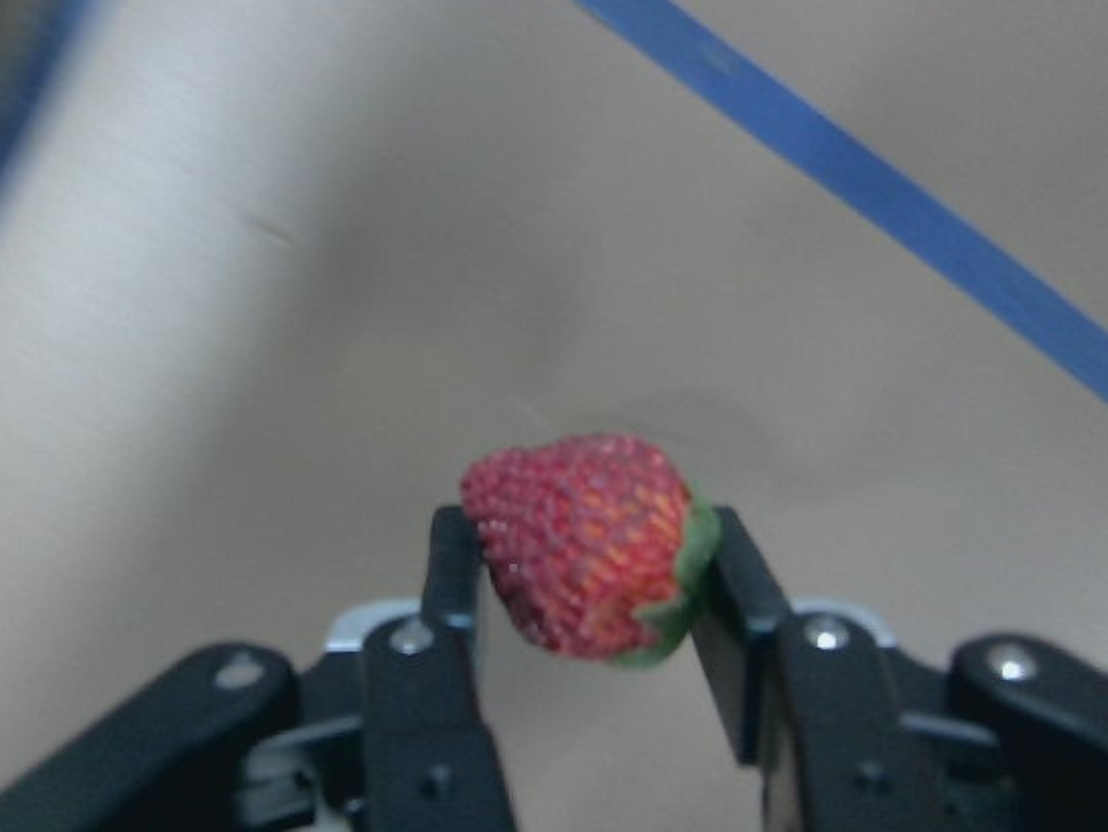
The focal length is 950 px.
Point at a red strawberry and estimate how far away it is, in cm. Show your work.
Location: (597, 538)
Edges: (561, 441), (651, 663)
Size in pixels = sqrt((651 - 561)^2 + (663 - 441)^2) = 240 px
Real size ≈ 3.5 cm
Depth = focal length * real size / size in pixels = 950 * 3.5 / 240 = 13.9 cm
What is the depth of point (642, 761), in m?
0.208
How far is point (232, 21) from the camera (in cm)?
17.8
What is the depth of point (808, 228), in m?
0.175
